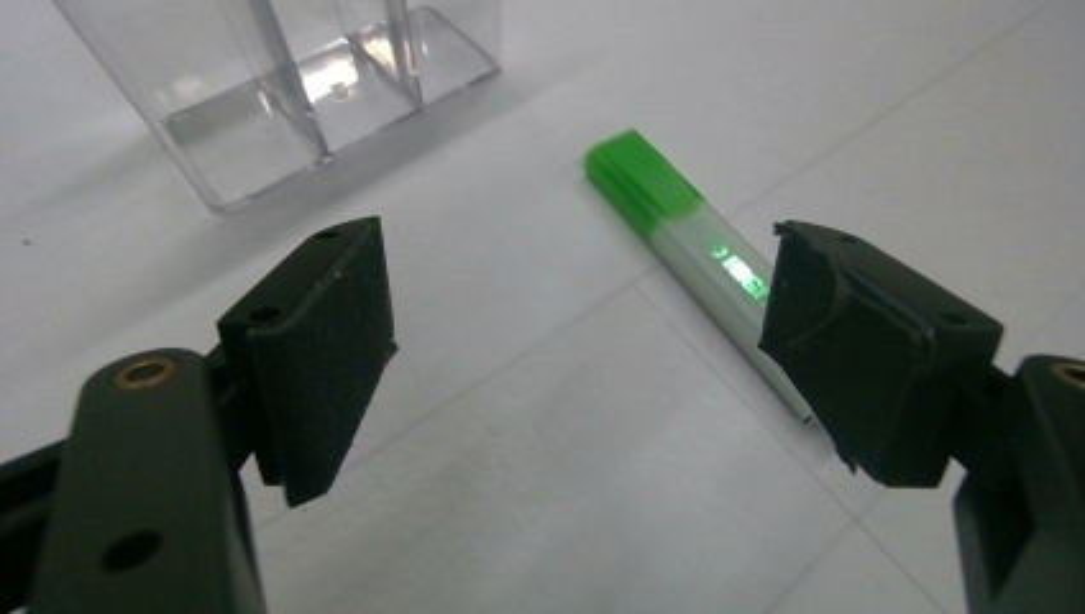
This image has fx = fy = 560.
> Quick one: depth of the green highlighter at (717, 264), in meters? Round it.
Roughly 0.17 m from the viewpoint.
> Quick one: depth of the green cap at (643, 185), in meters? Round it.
Roughly 0.19 m from the viewpoint.
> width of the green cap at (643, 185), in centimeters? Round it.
2 cm, roughly.
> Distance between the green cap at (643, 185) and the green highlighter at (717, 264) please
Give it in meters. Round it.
Roughly 0.04 m in a straight line.
